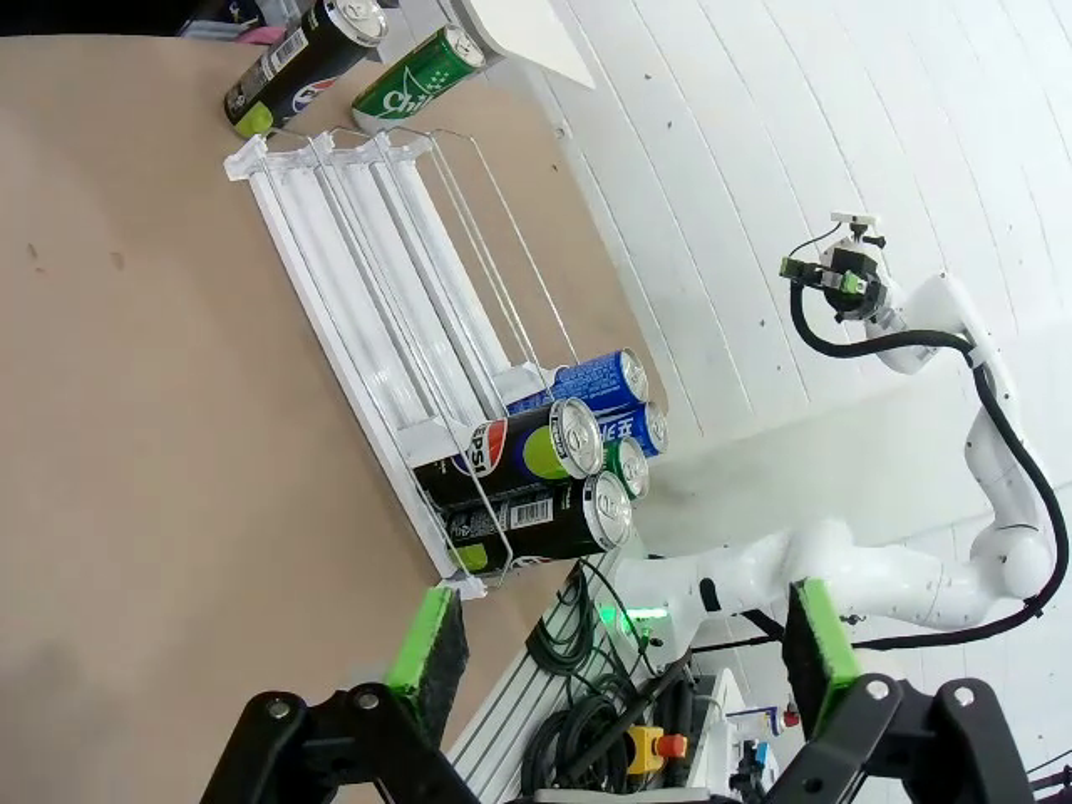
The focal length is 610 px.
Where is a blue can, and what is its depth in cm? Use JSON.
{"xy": [608, 381], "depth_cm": 52.3}
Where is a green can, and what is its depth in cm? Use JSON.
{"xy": [623, 453], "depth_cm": 46.7}
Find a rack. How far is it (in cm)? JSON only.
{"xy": [355, 221], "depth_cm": 47.2}
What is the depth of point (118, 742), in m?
0.221
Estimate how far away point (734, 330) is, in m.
1.904
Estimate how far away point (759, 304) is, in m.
1.836
